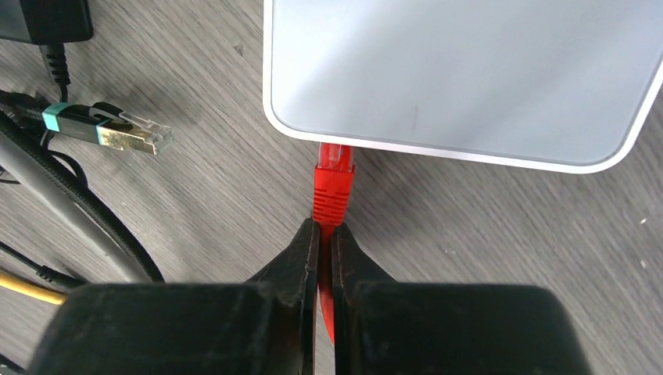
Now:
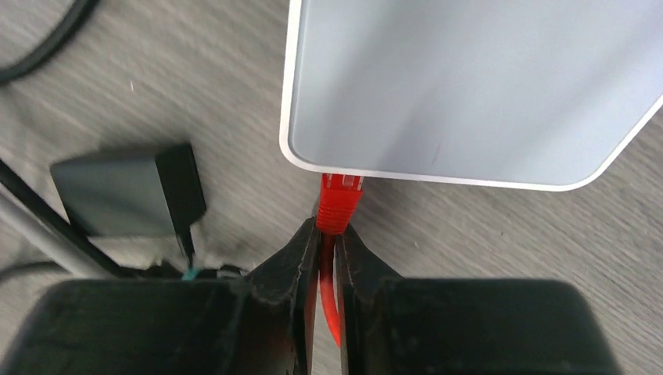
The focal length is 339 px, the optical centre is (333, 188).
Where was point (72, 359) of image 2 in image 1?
on the gripper
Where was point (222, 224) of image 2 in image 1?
[114, 60]
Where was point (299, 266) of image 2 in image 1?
on the gripper
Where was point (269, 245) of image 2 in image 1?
[168, 99]
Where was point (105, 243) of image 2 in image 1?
out of view
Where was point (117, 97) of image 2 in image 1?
out of view
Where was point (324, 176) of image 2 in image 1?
moved
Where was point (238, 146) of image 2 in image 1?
out of view
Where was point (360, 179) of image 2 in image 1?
moved
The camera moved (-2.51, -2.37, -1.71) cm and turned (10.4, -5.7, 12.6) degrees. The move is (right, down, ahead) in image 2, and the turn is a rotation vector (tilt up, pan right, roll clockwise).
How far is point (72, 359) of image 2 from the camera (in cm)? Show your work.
In image 1: it moves with the camera, so can't triangulate
Depth by eye ≈ 3.0 cm
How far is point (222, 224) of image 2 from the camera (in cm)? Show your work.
In image 1: (114, 60)
Lens distortion: small
With the camera's turn undone = (114, 60) rotated by (-10.4, 5.7, -12.6) degrees = (152, 173)
Parallax in x = 152 - 222 = -70 px
Pixels from centre = 152 - 333 = -181 px
Depth = (focal length * move right - pixels from centre * move ahead) / parallax = (339 * (-2.51) - (-181) * (-1.71)) / (-70) = (-850.89 - 309.51) / (-70) = -1160.4 / (-70) = 16.6 cm
